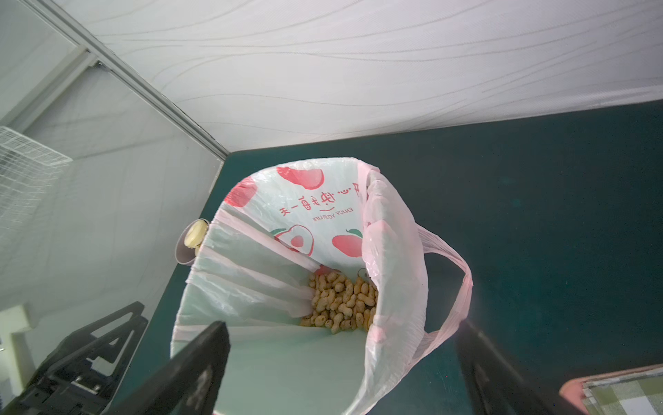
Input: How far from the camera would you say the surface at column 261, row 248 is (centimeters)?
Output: 32.3 centimeters
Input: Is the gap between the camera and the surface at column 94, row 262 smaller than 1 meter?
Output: Yep
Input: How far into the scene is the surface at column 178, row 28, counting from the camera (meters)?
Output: 0.483 meters
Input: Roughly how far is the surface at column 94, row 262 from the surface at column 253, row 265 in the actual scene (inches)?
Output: 22.6 inches
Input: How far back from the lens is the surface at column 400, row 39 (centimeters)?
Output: 42.6 centimeters
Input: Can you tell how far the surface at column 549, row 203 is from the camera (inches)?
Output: 15.0 inches
